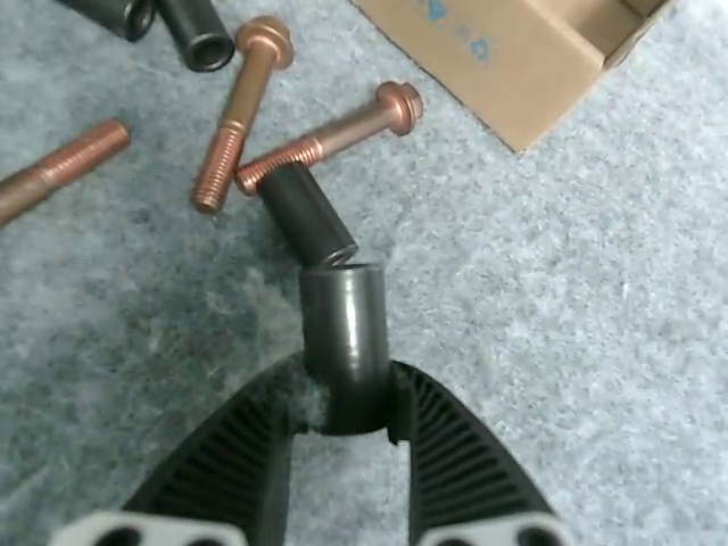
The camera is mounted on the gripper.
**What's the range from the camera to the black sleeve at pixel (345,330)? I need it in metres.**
About 0.113m

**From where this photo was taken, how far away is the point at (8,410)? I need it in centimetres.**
About 12.4cm

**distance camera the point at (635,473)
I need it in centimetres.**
About 17.6cm

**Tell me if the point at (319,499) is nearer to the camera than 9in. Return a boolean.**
True

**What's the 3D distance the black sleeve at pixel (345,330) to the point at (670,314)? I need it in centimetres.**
About 16.0cm

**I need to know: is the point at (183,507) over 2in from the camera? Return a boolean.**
True

